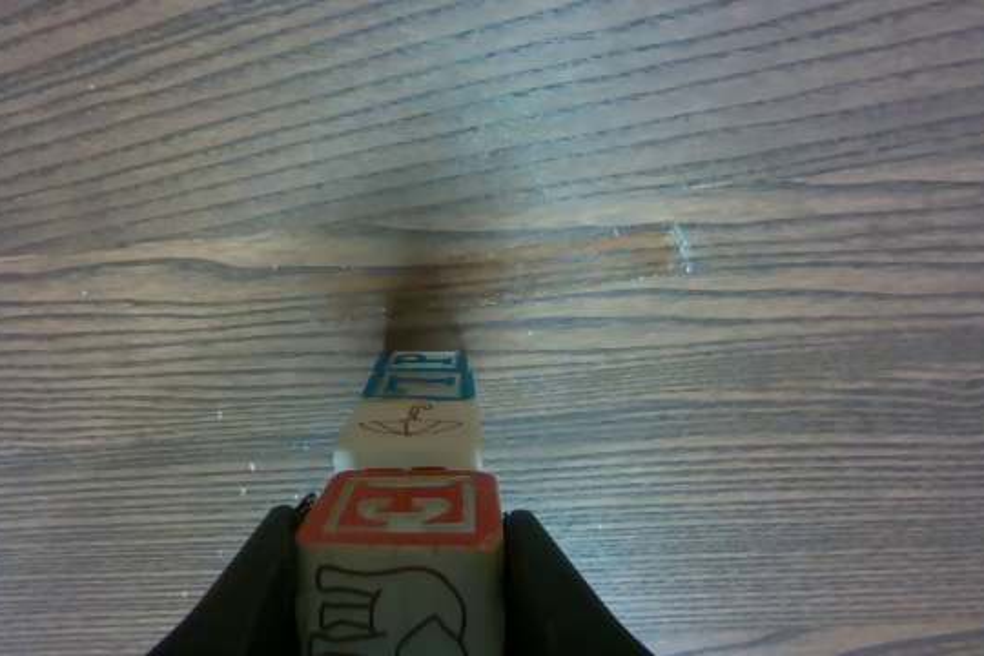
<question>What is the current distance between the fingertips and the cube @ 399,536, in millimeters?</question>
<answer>17</answer>
